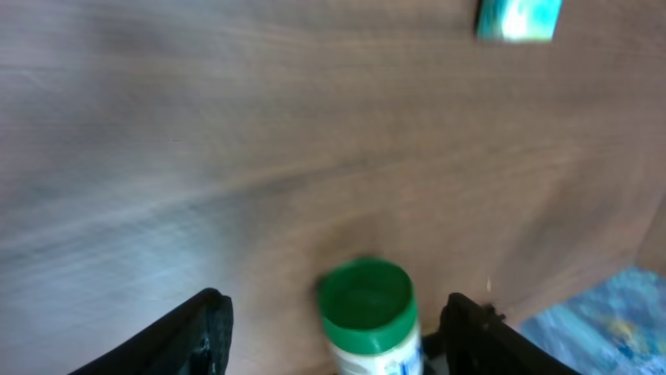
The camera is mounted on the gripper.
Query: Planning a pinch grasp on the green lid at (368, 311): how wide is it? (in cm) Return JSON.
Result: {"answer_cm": 6.2}
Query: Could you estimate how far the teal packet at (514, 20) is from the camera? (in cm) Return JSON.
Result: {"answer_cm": 21.6}
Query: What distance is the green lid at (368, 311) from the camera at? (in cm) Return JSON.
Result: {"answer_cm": 21.7}
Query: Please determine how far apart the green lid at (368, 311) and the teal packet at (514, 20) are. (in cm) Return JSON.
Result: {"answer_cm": 21.0}
